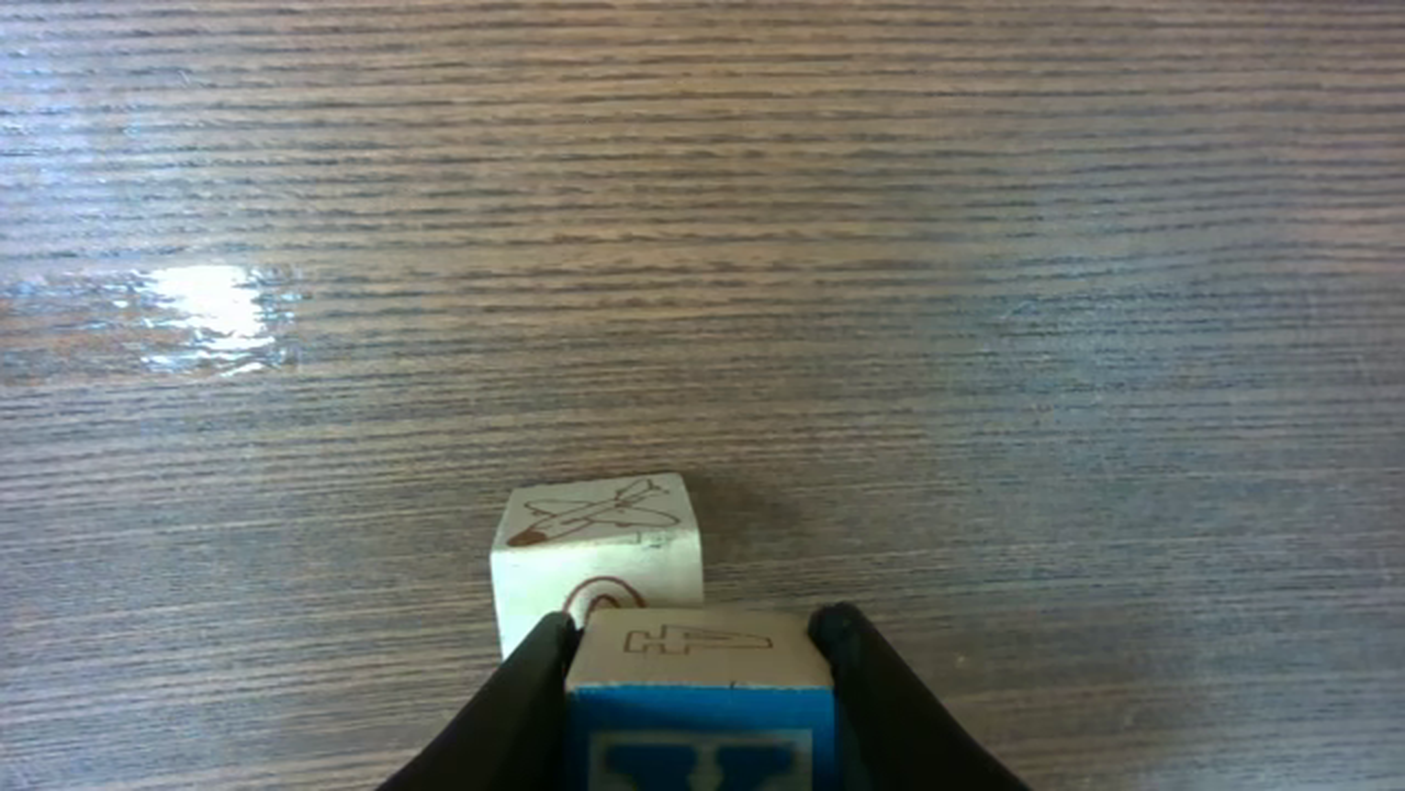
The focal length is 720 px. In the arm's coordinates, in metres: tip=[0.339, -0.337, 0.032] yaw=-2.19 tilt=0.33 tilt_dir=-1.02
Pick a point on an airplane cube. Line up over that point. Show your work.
Airplane cube: at (598, 548)
Where the gripper would land: (696, 649)
Error right in the image ≈ -0.013 m
Error up in the image ≈ 0.010 m
Image right, in the arm's axes = (cos(yaw), sin(yaw)) = (cos(-2.19), sin(-2.19)) = (-0.580, -0.814)
Image up, in the arm's axes = (-sin(yaw), cos(yaw)) = (0.814, -0.580)
Move = error right * image right + error up * image up = -0.013 * (-0.580, -0.814) + 0.010 * (0.814, -0.580) = (0.016, 0.005) m
Target = tip + move = (0.339, -0.337) + (0.016, 0.005) = (0.355, -0.332) m
Distance to move = sqrt(0.016^2 + 0.005^2) = 0.017 m
Already lined up (within 0.02 m)? 0.017 < 0.02, so yes
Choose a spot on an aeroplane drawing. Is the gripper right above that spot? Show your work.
Aeroplane drawing: at (567, 515)
Where the gripper would land: (696, 649)
Error right in the image ≈ -0.018 m
Error up in the image ≈ 0.012 m
Image right, in the arm's axes = (cos(yaw), sin(yaw)) = (cos(-2.19), sin(-2.19)) = (-0.580, -0.814)
Image up, in the arm's axes = (-sin(yaw), cos(yaw)) = (0.814, -0.580)
Move = error right * image right + error up * image up = -0.018 * (-0.580, -0.814) + 0.012 * (0.814, -0.580) = (0.020, 0.008) m
Target = tip + move = (0.339, -0.337) + (0.020, 0.008) = (0.359, -0.329) m
Distance to move = sqrt(0.020^2 + 0.008^2) = 0.022 m
Lined up (within 0.02 m)? 0.022 >= 0.02, so no
